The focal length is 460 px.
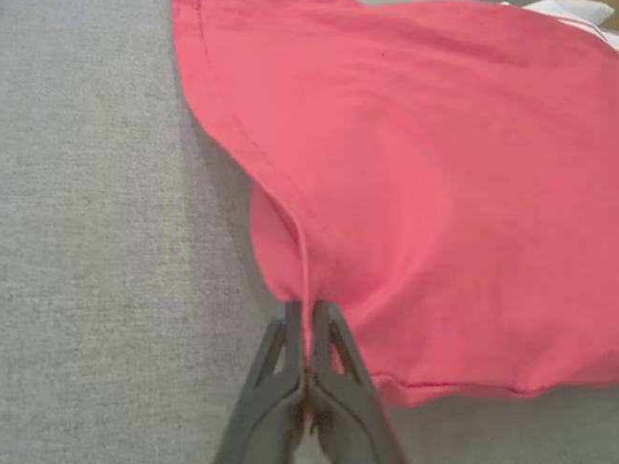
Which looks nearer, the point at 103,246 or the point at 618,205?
the point at 103,246

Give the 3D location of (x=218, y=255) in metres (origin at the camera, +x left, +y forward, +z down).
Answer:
(0.038, 0.195, 0.010)

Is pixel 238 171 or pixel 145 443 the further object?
pixel 238 171

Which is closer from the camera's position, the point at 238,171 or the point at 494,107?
the point at 238,171

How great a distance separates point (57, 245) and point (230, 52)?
5.95 inches

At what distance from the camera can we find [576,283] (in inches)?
8.23

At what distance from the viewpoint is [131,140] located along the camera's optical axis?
22.2 cm

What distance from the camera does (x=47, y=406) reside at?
0.15 meters

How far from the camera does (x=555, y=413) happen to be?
0.20 m

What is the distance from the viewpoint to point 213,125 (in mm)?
221

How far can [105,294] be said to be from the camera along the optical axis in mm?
175

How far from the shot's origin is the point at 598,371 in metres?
0.18

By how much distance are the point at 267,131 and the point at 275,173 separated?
0.04m

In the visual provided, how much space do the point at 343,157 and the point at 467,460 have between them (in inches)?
5.66

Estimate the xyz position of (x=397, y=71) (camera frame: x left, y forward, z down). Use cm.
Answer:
(-5.5, 29.8, -10.0)

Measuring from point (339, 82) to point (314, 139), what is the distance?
0.06 meters

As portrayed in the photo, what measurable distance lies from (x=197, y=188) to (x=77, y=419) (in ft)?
0.35

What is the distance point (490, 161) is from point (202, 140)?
15.8 centimetres

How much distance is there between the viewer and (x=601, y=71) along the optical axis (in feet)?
1.19

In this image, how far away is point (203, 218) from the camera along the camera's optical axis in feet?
0.67

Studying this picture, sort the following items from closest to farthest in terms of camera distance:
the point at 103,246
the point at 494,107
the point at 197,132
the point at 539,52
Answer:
1. the point at 103,246
2. the point at 197,132
3. the point at 494,107
4. the point at 539,52

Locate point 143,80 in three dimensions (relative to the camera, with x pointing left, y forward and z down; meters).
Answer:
(0.088, 0.250, -0.080)

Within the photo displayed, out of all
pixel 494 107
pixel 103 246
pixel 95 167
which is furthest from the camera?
pixel 494 107
